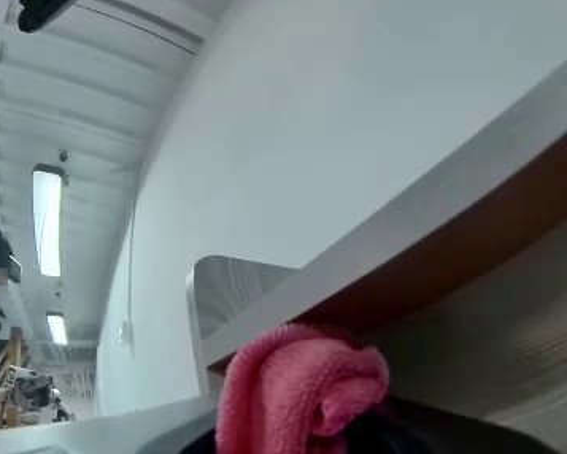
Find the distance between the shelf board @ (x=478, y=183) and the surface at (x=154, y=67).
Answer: 69.3 inches
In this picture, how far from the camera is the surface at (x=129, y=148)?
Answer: 61.5 inches
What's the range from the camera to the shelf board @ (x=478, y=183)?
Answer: 1.5 inches
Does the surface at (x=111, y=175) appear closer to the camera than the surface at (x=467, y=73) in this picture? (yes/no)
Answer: no
